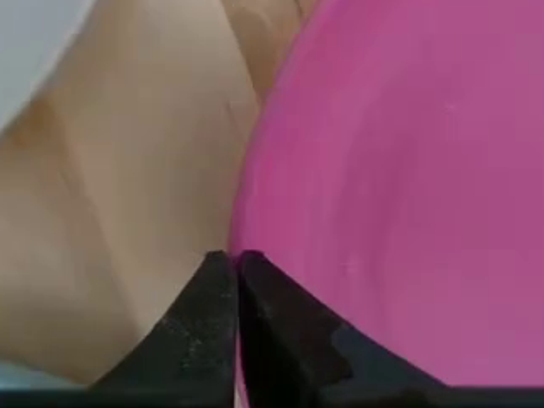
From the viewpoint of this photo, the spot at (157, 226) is 0.126 metres away.
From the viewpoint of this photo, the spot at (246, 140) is 0.125 metres away.
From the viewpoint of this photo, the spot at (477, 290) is 0.140 metres away.
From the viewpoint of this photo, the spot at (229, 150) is 0.125 metres away.
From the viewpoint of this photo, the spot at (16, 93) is 0.102 metres away.
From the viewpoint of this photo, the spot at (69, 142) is 0.116 metres away.
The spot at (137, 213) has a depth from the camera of 0.124 metres.
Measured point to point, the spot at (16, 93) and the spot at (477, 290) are 0.115 metres apart.
